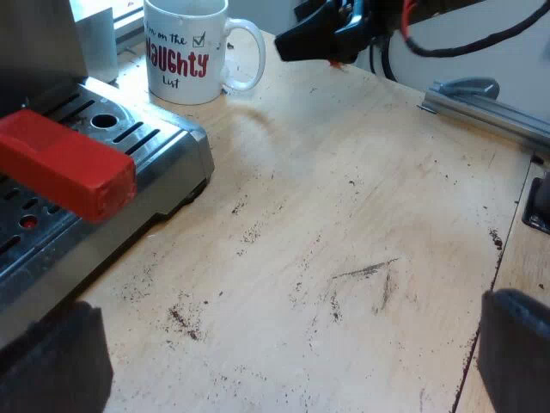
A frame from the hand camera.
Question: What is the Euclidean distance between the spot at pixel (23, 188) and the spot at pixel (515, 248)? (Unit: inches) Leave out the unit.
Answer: 15.6

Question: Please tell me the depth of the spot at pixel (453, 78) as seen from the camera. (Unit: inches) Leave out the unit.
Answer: 27.8

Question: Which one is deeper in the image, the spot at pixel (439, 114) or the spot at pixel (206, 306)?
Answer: spot at pixel (439, 114)

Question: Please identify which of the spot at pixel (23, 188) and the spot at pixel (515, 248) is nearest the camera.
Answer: spot at pixel (23, 188)

